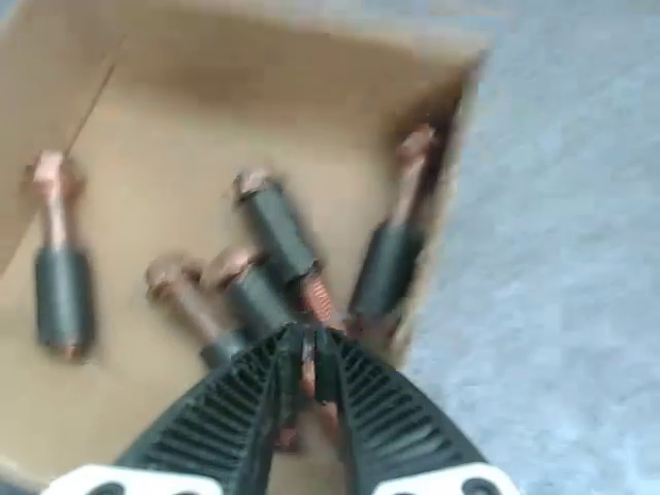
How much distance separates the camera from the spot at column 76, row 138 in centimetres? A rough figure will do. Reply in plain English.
The camera is 19 cm from the spot at column 76, row 138.
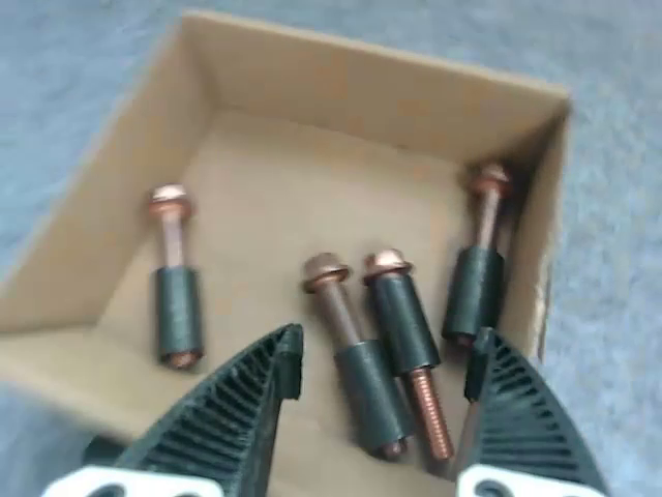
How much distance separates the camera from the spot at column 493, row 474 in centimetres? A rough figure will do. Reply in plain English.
The camera is 7 cm from the spot at column 493, row 474.
